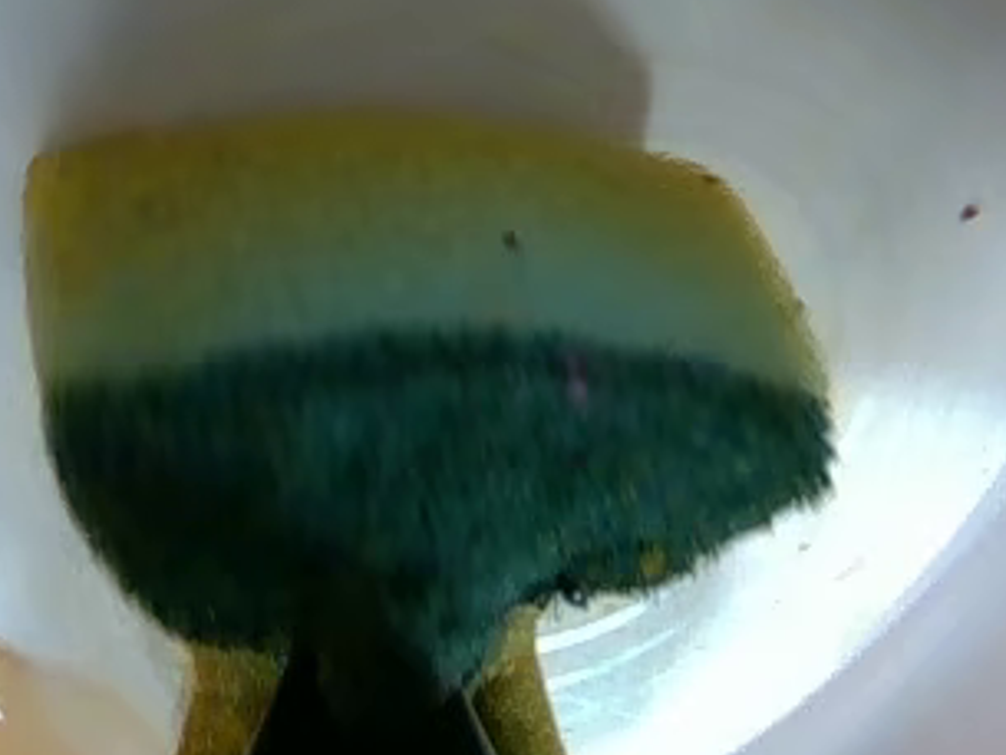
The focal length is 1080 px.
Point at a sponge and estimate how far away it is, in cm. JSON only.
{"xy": [423, 351], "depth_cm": 9.2}
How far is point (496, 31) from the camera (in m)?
0.103
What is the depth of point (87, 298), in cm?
9.1
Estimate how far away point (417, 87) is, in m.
0.102
